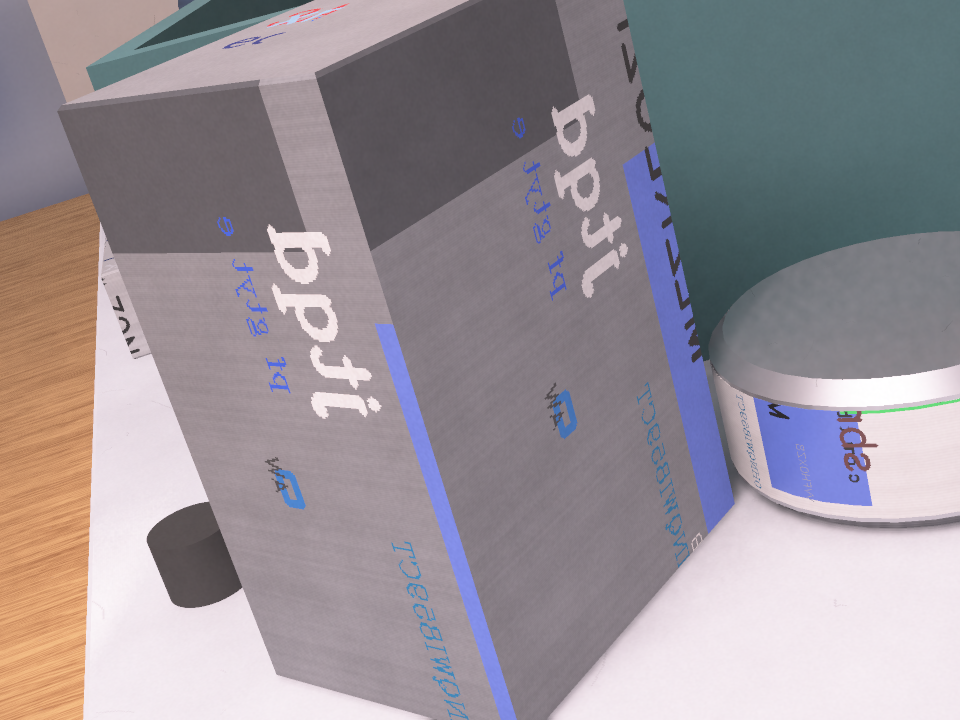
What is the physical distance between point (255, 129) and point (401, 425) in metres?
0.054

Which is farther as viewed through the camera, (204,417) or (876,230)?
(876,230)

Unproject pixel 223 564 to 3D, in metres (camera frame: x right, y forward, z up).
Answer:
(-0.062, 0.331, -0.049)

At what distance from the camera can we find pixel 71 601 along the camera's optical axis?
2.057 meters

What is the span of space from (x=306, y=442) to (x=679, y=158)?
0.156m

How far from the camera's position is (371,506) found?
24.6 cm

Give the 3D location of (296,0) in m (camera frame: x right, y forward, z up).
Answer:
(-0.074, 0.553, 0.145)

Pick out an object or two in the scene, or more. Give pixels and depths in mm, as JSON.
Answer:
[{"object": "cap", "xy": [193, 557], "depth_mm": 327}]

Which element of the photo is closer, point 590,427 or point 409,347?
point 409,347

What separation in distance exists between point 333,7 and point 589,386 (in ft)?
0.298

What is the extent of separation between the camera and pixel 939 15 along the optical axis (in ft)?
1.120

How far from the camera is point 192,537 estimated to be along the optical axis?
1.079 feet

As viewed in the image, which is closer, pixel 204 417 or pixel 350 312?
pixel 350 312

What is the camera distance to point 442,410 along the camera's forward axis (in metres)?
0.230

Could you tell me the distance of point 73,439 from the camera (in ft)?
8.773

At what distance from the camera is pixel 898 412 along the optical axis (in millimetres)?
269

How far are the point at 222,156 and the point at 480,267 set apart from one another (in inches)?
1.86

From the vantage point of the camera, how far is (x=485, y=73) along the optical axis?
0.235 m
